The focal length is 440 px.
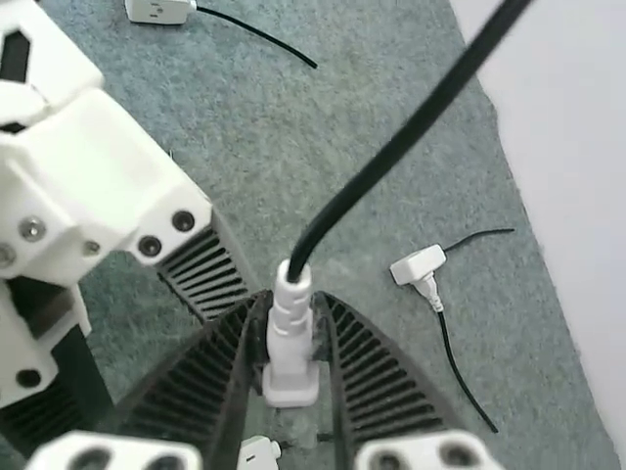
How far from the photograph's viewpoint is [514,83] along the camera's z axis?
20.55 inches

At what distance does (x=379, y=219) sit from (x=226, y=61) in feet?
0.67

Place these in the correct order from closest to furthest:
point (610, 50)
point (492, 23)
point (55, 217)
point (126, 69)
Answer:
point (492, 23) → point (55, 217) → point (126, 69) → point (610, 50)

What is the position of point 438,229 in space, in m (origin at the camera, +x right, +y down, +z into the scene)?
(0.120, -0.006, 0.457)

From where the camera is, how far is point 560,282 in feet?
1.65

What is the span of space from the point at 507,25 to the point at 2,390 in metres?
0.15

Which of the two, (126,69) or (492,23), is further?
(126,69)

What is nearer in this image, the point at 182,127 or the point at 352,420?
the point at 352,420

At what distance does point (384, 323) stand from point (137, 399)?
1.086 ft

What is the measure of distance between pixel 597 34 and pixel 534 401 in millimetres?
370

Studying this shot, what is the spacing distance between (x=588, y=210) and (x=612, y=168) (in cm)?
4.8

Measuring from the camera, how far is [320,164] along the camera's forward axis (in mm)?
417

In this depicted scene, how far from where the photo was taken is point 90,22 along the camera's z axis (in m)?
0.36

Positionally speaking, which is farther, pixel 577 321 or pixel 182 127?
pixel 577 321

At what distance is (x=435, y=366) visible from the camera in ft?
1.33

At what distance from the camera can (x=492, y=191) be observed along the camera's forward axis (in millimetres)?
508

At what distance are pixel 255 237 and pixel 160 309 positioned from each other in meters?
0.09

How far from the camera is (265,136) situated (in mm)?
400

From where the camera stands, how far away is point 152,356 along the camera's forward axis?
12.14 inches

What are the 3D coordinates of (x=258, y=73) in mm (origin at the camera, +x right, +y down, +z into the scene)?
(-60, -153, 417)

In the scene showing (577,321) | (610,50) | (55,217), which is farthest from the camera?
(577,321)

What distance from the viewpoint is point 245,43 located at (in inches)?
16.60

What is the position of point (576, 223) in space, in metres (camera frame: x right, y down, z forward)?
(0.274, -0.013, 0.479)
